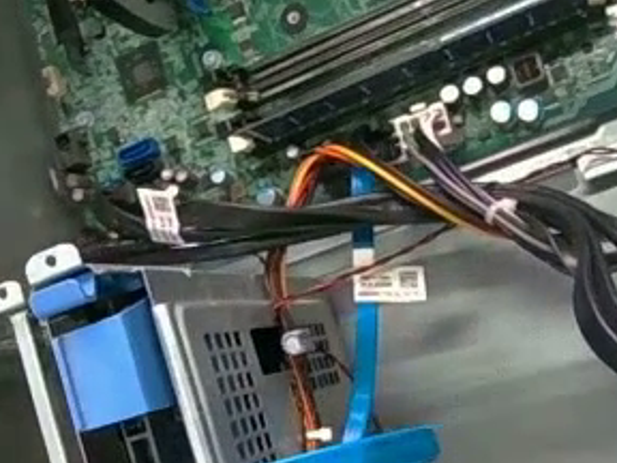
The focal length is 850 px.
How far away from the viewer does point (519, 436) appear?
33.1 centimetres

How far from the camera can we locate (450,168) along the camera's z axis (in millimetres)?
279

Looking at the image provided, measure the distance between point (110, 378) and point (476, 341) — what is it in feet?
0.566

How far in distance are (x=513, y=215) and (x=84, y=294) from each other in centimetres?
13.1

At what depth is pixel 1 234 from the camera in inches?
12.83

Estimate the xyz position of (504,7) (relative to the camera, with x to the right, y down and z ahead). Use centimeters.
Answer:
(7.0, -7.9, 31.3)

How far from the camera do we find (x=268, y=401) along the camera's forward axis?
266 mm

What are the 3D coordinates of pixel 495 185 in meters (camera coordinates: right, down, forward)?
(0.061, -0.014, 0.279)

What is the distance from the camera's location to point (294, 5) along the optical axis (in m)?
0.357

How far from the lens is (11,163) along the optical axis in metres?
0.350

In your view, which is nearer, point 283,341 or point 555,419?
point 283,341

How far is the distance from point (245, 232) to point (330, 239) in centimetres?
6.0

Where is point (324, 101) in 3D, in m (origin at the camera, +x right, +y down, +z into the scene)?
(0.006, -0.047, 0.321)

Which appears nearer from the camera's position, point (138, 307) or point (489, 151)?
point (138, 307)

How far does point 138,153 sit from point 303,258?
0.089 m

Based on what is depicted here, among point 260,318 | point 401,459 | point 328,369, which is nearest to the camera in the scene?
point 401,459

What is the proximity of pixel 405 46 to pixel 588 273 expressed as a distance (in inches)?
5.57

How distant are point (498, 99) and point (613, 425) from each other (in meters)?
0.131

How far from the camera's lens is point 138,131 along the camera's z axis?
0.379m

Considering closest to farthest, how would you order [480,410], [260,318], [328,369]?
[260,318] < [328,369] < [480,410]

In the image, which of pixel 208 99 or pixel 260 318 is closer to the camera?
pixel 260 318

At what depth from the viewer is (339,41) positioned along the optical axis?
343 mm

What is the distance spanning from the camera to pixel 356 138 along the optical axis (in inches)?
12.62
